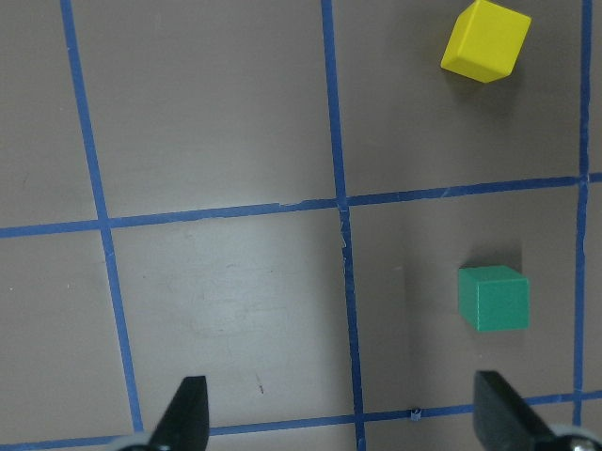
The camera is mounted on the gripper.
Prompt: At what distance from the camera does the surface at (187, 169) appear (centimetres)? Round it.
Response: About 43 cm.

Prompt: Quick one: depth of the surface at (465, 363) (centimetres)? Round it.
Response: Close to 47 cm.

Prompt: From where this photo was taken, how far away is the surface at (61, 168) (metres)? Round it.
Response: Roughly 0.43 m from the viewpoint.

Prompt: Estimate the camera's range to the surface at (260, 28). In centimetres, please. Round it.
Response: Estimated at 41 cm.

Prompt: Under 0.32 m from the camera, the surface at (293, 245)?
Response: nope

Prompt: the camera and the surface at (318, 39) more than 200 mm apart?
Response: yep

